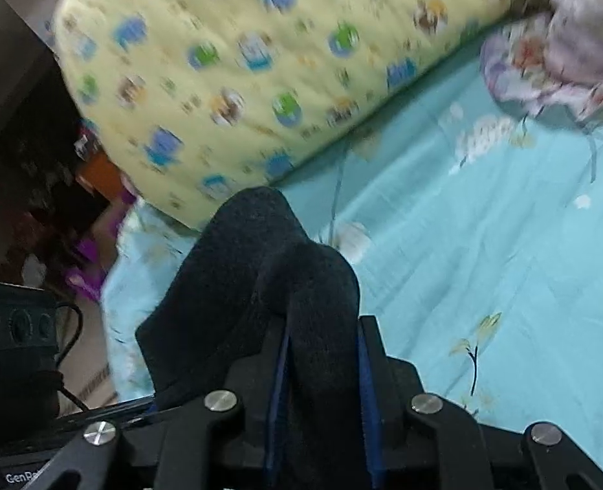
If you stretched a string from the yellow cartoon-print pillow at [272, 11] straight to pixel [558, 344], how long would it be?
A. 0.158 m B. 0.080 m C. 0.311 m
C
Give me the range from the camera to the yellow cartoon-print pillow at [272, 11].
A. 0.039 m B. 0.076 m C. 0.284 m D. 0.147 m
C
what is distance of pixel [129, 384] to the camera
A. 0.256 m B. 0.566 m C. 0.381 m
C
